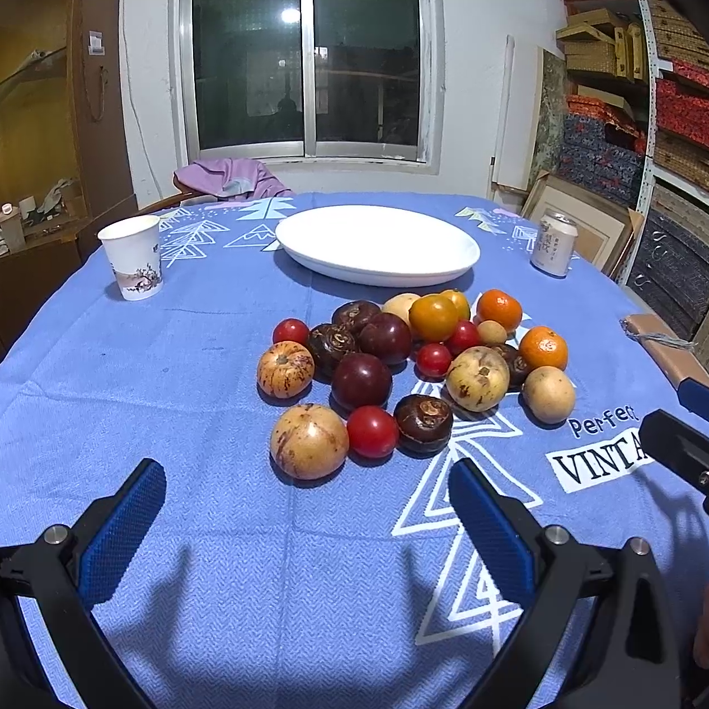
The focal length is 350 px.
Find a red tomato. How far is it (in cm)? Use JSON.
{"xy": [371, 426], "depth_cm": 19.0}
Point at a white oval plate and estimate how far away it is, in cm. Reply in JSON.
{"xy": [356, 244], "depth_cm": 44.4}
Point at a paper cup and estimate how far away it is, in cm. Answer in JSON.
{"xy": [129, 241], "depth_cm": 30.6}
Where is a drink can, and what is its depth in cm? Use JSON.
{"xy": [558, 234], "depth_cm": 36.9}
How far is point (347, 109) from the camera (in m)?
1.232
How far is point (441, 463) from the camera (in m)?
0.194
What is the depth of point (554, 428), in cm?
20.5
